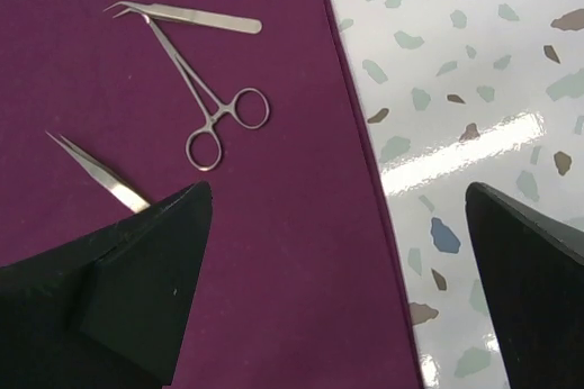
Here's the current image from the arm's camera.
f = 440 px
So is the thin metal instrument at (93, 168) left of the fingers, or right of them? left
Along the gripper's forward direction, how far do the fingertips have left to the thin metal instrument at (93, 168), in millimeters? ~98 mm
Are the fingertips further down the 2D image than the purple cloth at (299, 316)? no
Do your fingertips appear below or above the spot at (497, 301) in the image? above
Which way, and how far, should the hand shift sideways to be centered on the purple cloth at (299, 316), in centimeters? 2.3 cm left
